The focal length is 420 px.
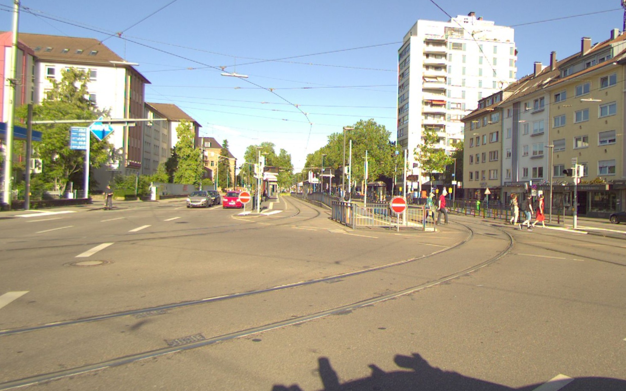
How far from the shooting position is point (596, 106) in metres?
40.6

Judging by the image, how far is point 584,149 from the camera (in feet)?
138

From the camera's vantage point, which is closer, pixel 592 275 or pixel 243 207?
pixel 592 275

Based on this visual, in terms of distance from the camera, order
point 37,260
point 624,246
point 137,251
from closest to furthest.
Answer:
point 37,260 → point 137,251 → point 624,246

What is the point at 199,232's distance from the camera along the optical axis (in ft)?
43.1

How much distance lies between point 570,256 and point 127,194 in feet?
161

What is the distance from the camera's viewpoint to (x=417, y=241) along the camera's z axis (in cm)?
1205

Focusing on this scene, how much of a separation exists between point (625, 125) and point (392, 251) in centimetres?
3903

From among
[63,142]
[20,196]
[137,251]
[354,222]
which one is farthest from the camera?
[63,142]

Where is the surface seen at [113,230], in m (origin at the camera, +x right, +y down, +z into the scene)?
(-6.03, 1.01, 13.13)

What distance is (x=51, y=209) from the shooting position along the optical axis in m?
26.7

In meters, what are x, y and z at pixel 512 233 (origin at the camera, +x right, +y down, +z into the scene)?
(7.48, 1.36, 15.22)

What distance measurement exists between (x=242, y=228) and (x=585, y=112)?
42.6 m

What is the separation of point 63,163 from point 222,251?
4313cm

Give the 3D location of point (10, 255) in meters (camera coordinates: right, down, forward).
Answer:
(-5.69, 1.07, 8.29)

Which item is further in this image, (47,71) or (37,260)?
(47,71)

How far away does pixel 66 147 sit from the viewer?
42.4 metres

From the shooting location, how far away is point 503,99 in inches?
2253

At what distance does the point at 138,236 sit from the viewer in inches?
466

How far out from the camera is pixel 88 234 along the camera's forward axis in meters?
11.9

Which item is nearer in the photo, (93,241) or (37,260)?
(37,260)

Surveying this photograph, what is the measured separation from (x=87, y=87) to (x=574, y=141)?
6126 centimetres

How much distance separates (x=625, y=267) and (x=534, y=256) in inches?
68.7
